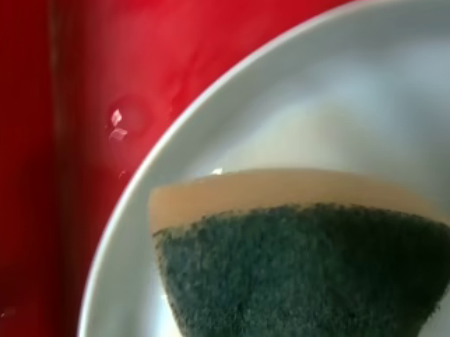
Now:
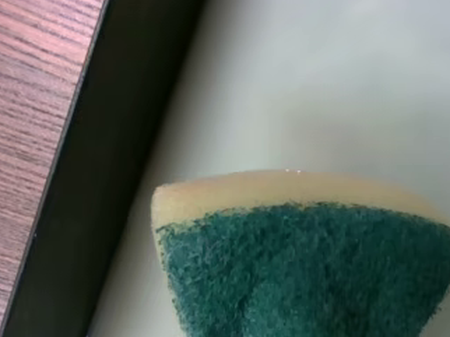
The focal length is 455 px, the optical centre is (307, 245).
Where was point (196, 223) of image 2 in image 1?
moved
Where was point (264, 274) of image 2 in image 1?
moved
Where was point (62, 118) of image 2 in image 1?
out of view
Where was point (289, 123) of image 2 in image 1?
out of view
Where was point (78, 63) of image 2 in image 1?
out of view
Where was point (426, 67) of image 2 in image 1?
out of view
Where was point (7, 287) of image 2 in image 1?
out of view
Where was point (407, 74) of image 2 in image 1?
out of view
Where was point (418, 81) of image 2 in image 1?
out of view
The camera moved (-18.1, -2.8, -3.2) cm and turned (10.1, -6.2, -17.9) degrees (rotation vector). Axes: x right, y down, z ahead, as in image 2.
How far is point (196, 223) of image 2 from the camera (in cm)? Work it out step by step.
Match in image 1: it moved, so can't triangulate
Estimated depth ≈ 8.6 cm
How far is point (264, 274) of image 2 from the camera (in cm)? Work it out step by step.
Match in image 1: it moved, so can't triangulate
Estimated depth ≈ 8.8 cm
